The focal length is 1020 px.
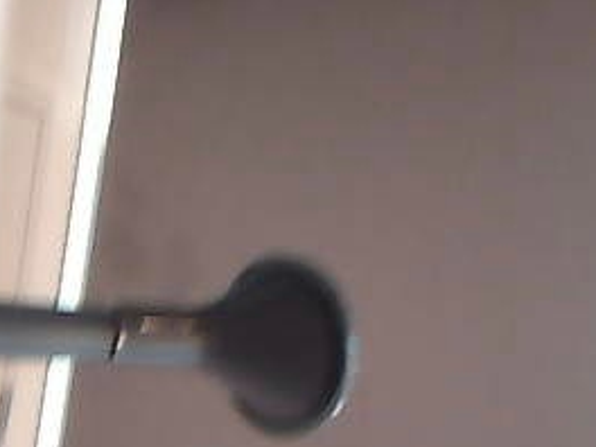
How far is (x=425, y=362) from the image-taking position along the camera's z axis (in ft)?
1.849

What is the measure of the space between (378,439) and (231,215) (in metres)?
0.156

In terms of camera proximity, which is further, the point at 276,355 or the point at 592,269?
the point at 592,269

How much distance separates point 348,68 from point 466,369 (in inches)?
7.25

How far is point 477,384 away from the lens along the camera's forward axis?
554mm

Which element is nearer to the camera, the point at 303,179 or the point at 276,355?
the point at 276,355

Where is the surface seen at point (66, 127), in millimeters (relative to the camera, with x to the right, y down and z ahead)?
(-135, -56, 628)

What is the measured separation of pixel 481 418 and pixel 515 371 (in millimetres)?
32

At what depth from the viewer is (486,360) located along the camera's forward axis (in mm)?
554

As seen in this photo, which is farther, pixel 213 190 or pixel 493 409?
pixel 213 190

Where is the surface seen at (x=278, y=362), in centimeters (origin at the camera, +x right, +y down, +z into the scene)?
(-0.6, 4.0, 29.8)

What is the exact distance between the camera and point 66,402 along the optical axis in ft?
2.053

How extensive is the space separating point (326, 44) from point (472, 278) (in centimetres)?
16.0

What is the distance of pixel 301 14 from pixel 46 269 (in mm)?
211

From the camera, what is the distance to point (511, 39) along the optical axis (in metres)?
0.572

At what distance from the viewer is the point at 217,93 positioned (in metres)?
0.619

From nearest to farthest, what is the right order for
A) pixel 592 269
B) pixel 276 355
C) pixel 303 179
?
1. pixel 276 355
2. pixel 592 269
3. pixel 303 179

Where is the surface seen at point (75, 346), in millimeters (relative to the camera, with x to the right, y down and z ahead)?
(-60, 33, 281)

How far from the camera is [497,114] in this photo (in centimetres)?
57.0

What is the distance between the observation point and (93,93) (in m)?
0.646

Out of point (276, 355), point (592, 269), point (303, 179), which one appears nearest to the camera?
point (276, 355)

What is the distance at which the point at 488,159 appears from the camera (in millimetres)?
568

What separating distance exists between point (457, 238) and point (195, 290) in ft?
0.517
